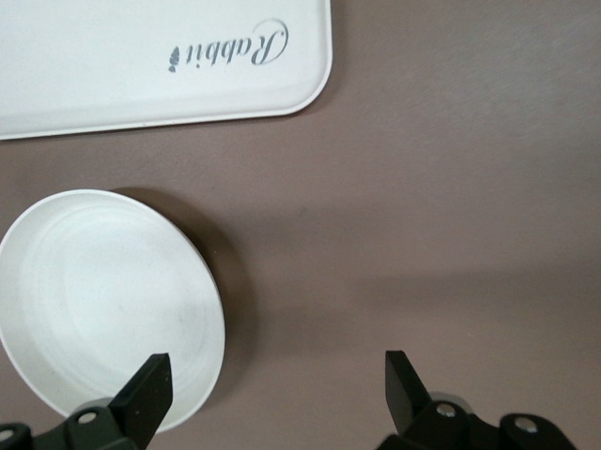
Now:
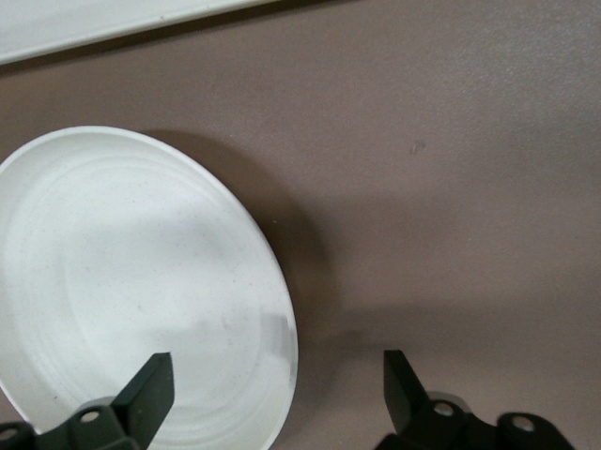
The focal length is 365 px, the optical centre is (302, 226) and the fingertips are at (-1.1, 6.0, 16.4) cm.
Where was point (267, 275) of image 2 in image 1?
[209, 286]
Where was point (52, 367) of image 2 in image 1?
[51, 351]
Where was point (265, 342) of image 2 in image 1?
[207, 331]
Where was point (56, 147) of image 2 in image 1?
[59, 202]
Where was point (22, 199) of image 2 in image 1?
[34, 232]
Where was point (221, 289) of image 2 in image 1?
[178, 295]
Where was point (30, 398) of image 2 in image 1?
[34, 373]
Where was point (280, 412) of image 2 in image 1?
[213, 376]
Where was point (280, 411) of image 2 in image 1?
[214, 375]
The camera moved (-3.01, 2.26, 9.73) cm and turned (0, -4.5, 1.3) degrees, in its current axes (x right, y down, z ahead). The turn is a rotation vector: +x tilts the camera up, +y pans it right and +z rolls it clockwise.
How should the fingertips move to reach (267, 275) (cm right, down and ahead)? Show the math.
Match in image 1: (209, 286)
Lens distortion: small
Without the rotation = (209, 286) rotated by (0, 4.5, -1.3) degrees = (240, 287)
Shift in x = 240 - 267 = -27 px
Pixels from centre = 240 - 302 = -62 px
Depth = (focal length * move right - pixels from centre * move ahead) / shift = (365 * (-3.01) - (-62) * 9.73) / (-27) = (-1098.65 - (-603.26)) / (-27) = -495.39 / (-27) = 18.3 cm
Right of the camera = (x - centre x) * depth / focal length = (267 - 302) * 18.3 / 365 = -1.8 cm
Down from the camera = (y - centre y) * depth / focal length = (275 - 226) * 18.3 / 365 = 2.5 cm
From the fingertips = (right, down, depth) - fingertips = (-1.8, 2.5, 18.3) - (-1.1, 6.0, 16.4) = (-0.7, -3.5, 1.9) cm
Between the fingers? no
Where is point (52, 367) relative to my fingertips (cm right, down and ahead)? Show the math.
Match in image 1: (51, 351)
Lens distortion: small
Without the rotation = (51, 351) rotated by (0, 4.5, -1.3) degrees = (94, 350)
Shift in x = 94 - 52 = 42 px
Pixels from centre = 94 - 302 = -208 px
Depth = (focal length * move right - pixels from centre * move ahead) / shift = (365 * (-3.01) - (-208) * 9.73) / 42 = (-1098.65 - (-2023.84)) / 42 = 925.19 / 42 = 22.0 cm
Right of the camera ~ -15.4 cm
Down from the camera ~ 8.6 cm
From the fingertips = (right, down, depth) - fingertips = (-15.4, 8.6, 22.0) - (-1.1, 6.0, 16.4) = (-14.3, 2.6, 5.6) cm
Between the fingers? no
